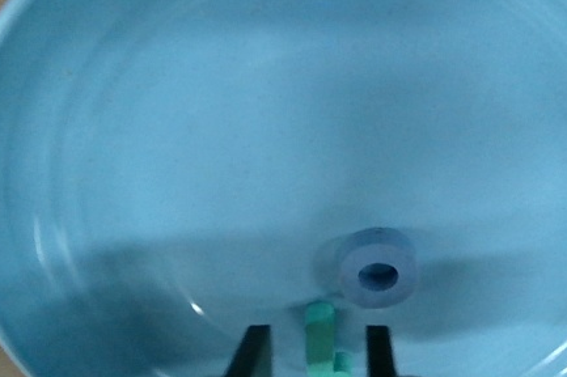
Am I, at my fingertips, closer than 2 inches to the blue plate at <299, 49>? nope
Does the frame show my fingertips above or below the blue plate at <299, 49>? below
